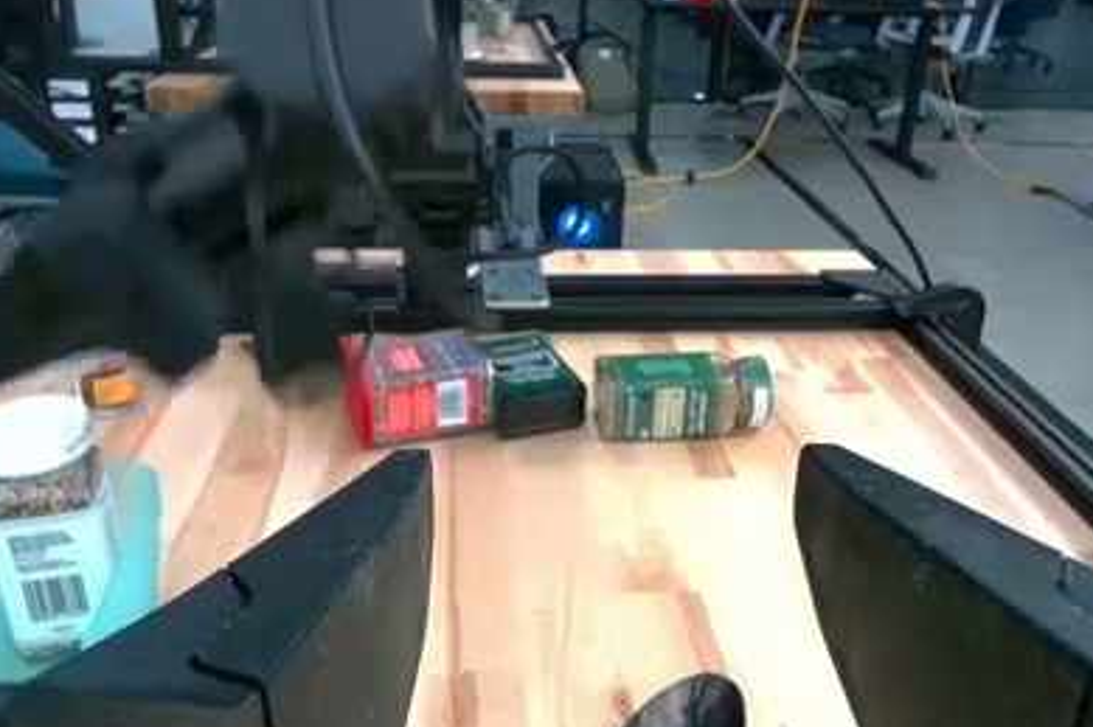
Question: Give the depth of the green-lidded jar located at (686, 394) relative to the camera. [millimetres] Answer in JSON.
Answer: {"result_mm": 568}

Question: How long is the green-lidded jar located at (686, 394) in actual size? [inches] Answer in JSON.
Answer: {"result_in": 4.4}

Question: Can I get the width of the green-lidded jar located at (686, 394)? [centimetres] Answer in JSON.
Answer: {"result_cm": 5.3}

